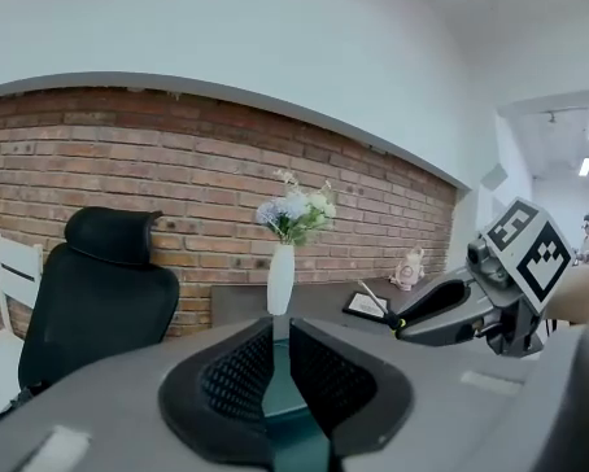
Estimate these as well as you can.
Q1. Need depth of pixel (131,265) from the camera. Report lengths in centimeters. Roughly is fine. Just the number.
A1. 39

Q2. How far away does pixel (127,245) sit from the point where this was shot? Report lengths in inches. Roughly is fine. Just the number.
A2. 15

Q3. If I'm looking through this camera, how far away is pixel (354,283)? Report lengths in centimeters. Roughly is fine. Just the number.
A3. 92

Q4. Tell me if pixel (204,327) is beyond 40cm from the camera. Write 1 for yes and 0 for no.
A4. 1

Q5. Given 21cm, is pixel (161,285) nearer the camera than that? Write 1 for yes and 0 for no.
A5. 0

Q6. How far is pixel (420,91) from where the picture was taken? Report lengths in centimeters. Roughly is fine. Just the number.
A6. 83

